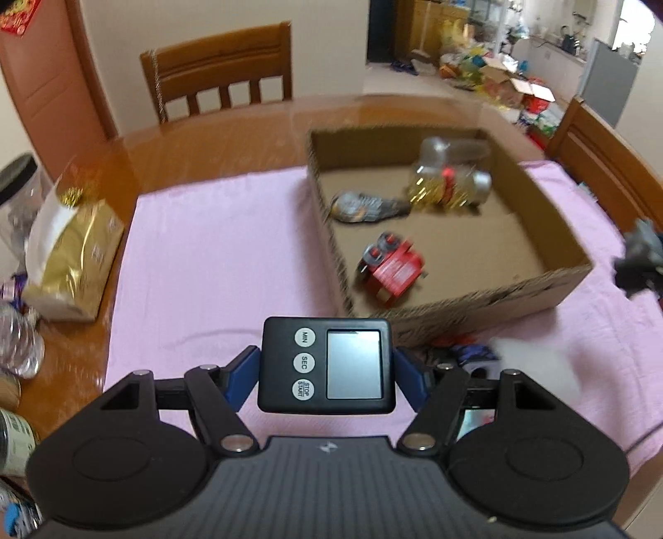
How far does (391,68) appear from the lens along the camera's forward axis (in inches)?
108.58

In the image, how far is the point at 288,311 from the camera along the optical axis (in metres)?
0.276

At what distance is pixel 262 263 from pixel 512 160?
1.062 ft

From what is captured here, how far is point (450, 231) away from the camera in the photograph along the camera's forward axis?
0.320 m

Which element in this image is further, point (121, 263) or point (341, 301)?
point (121, 263)

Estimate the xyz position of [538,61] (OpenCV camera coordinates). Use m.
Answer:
(3.000, -3.112, 2.791)

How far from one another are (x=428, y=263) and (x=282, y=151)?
268 millimetres

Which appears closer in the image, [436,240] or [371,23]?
[436,240]

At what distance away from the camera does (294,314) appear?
0.900ft

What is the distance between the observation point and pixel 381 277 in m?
0.246

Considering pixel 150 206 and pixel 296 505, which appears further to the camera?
pixel 150 206

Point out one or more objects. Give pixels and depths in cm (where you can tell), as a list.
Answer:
- red toy (392, 270): 25.0 cm
- white container (535, 365): 19.8 cm
- clear jar (450, 187)
- black digital timer (326, 365): 13.4 cm
- open cardboard box (477, 305): 20.6 cm

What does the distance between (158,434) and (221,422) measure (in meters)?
0.017

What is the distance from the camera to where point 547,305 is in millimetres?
260

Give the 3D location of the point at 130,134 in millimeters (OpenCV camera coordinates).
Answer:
(-407, -298, 489)

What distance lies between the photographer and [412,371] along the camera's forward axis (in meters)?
0.114

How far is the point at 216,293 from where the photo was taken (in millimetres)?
285

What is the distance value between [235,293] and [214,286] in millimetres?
25
